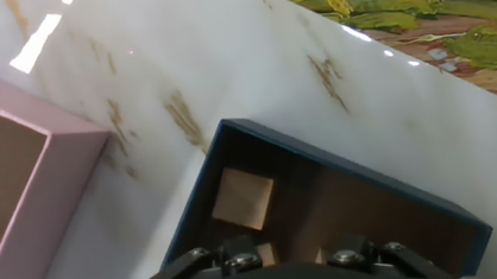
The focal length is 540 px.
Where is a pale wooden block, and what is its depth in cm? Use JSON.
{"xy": [241, 205], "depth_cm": 31.3}
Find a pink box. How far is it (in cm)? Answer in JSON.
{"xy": [8, 150], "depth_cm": 35.1}
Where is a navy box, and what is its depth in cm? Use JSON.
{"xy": [333, 200], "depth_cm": 33.9}
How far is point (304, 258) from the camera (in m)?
0.338
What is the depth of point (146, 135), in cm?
34.9
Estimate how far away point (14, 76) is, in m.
0.356
